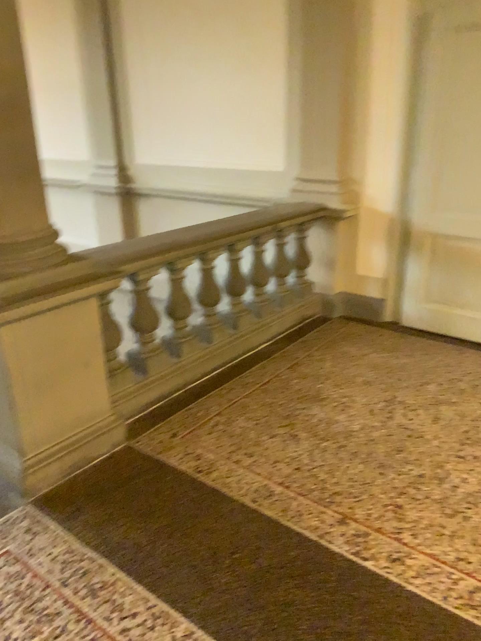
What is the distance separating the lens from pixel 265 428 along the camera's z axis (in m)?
2.81

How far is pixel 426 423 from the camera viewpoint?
280 cm

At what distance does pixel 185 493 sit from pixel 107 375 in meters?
0.89

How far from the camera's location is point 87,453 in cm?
255

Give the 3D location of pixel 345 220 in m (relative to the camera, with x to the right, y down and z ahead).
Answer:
(0.83, -0.73, 4.15)

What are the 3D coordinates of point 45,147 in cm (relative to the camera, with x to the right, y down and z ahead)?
(-76, -65, 209)

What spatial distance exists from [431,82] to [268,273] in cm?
168

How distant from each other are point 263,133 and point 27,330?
9.73 ft

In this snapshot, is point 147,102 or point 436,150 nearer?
point 436,150

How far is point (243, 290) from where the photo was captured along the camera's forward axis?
375 centimetres

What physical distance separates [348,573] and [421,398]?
140cm

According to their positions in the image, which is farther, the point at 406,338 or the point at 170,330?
the point at 406,338

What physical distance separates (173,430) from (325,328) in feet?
5.68

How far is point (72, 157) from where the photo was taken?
2.22 m

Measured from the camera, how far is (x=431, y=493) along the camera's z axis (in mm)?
2295

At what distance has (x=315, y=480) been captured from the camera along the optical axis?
239 centimetres

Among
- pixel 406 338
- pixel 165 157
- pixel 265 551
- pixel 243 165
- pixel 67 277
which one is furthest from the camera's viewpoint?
pixel 165 157

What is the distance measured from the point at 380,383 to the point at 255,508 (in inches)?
52.8

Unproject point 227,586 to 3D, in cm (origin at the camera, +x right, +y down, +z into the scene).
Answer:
(-4, 96, 186)

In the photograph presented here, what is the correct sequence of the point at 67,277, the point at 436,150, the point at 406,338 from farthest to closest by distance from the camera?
the point at 406,338
the point at 436,150
the point at 67,277

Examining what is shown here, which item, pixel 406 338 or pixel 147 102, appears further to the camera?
pixel 147 102

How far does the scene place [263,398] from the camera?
3123mm

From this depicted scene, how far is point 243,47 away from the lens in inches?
175
